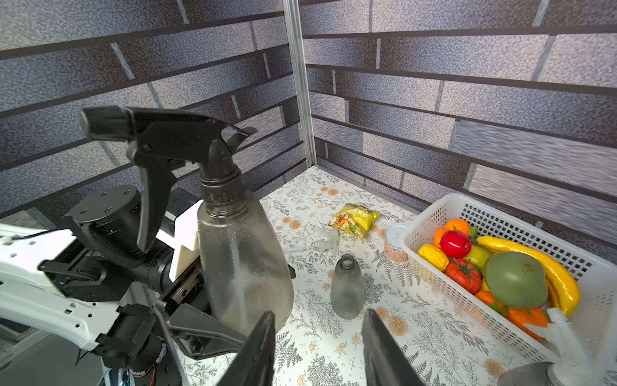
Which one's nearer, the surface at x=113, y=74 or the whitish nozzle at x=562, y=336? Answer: The whitish nozzle at x=562, y=336.
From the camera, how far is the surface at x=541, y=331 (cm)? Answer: 30.2 cm.
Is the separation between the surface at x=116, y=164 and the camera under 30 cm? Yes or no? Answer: No.
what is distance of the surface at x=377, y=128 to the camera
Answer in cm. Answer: 74.4 cm.
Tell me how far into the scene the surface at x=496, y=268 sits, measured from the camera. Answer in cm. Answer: 42.1 cm.
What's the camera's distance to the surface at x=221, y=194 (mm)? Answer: 163 mm.
